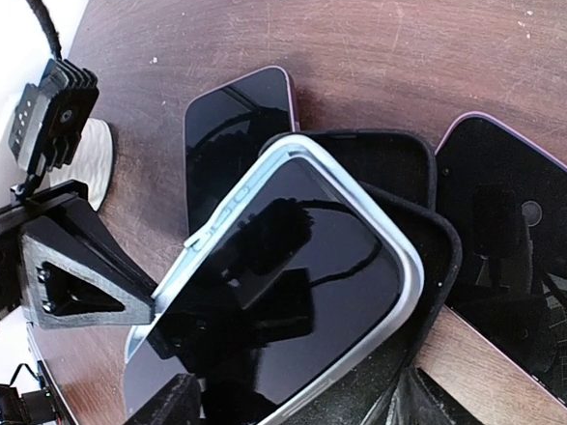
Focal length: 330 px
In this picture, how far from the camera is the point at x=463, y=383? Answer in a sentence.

The estimated depth of the point at x=463, y=383 from the camera is 0.111 m.

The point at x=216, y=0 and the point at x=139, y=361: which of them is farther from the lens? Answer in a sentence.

Of the point at x=216, y=0 and the point at x=139, y=361, the more distant from the viewpoint is the point at x=216, y=0.

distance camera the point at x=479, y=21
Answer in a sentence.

The point at x=479, y=21 appears at a camera distance of 0.112 m.

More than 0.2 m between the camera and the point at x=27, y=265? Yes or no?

no

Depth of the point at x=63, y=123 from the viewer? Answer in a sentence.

The z-distance from the camera to the point at x=63, y=123 is 0.131 m.

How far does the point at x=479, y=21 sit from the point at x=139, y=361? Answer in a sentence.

Measured in 3D, the distance from the point at x=139, y=361 to the point at x=479, y=21 is 0.232 m.

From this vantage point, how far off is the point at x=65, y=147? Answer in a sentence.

From the viewpoint of this photo, the point at x=65, y=147 is 0.142 m away.

